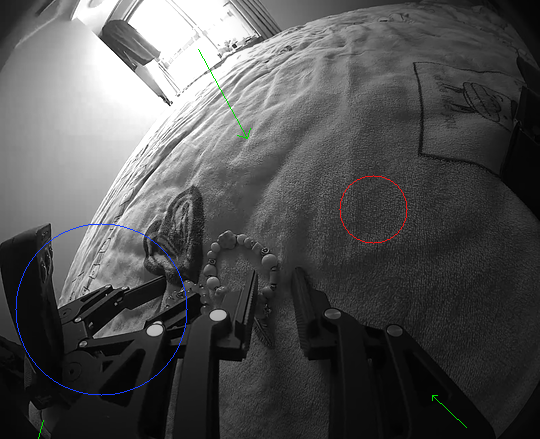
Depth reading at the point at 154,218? 24.0 centimetres
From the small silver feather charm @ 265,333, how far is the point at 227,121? 27.3 centimetres
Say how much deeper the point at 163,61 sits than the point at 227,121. 172.3 centimetres
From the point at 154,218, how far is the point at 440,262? 28.5 centimetres
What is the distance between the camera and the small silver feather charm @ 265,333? 10.6 centimetres
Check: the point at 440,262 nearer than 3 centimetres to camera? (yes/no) no
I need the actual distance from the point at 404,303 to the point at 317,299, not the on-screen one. 4.0 centimetres
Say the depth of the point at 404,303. 7.0 centimetres
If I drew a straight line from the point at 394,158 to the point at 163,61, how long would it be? 338.4 centimetres
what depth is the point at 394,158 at 9.9 centimetres
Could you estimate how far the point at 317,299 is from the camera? 8.6 centimetres
